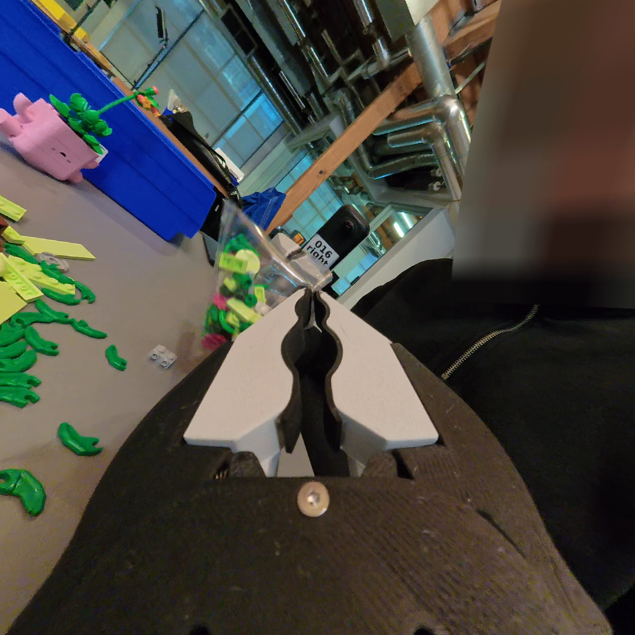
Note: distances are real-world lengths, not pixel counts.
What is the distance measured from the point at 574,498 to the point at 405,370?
0.681 ft

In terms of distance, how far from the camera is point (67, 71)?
0.281 metres

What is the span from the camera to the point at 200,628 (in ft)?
0.121

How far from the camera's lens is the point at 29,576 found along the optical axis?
0.262ft

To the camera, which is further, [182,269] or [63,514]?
[182,269]

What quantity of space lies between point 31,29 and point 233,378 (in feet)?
1.415

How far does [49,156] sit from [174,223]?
141mm

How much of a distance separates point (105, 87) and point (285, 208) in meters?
2.692

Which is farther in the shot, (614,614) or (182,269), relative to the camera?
(182,269)

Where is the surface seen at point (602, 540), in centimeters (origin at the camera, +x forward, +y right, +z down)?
(16.6, 17.8, 14.0)

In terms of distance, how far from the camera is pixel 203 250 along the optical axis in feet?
1.735

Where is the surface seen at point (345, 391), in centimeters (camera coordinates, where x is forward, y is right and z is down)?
(7.7, 0.8, 2.1)

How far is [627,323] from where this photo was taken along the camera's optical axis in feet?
0.761

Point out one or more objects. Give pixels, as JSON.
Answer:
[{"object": "clear parts bag", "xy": [252, 275]}]

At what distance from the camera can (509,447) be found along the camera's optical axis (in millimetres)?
215

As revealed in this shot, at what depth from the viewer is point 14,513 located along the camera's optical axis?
0.087 m

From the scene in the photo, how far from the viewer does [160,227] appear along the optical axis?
0.382 metres

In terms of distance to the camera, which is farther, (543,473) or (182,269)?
(182,269)
